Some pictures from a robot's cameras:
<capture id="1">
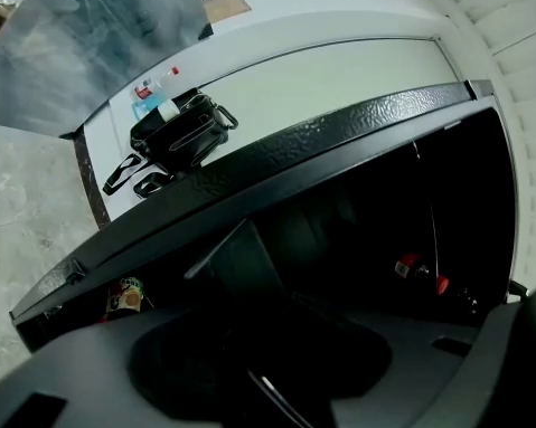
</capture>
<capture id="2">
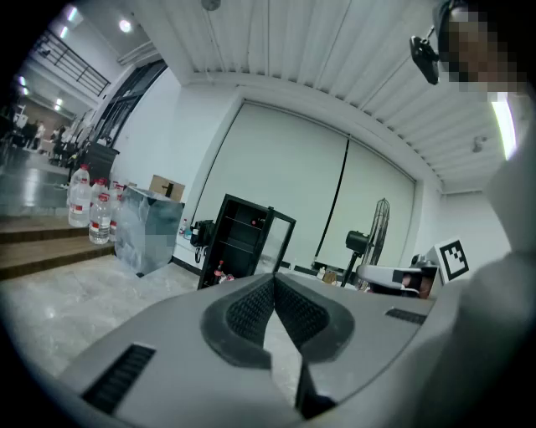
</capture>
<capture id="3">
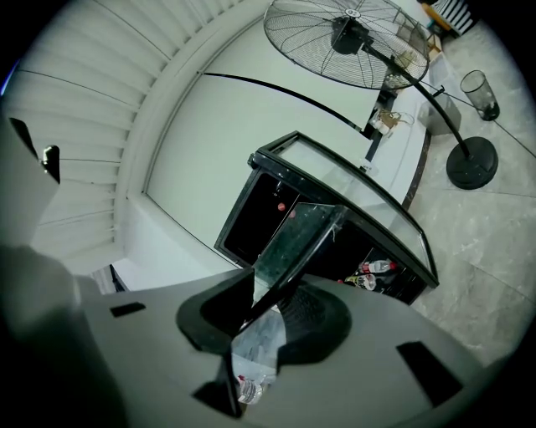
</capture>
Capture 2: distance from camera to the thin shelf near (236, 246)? 1.225 m
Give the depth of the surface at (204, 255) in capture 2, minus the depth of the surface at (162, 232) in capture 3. 0.239 m
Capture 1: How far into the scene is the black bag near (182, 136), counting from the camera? 0.496 m
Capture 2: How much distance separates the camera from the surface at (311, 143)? 1.630 m
